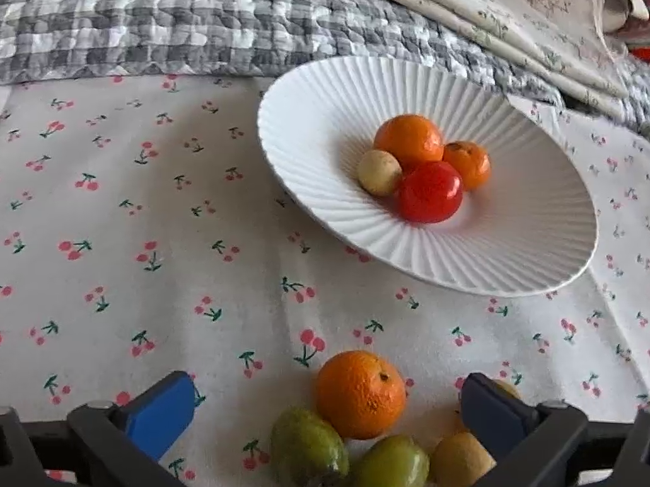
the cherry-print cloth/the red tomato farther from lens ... red tomato
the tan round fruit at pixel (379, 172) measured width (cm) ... 2.5
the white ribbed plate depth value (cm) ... 26.4
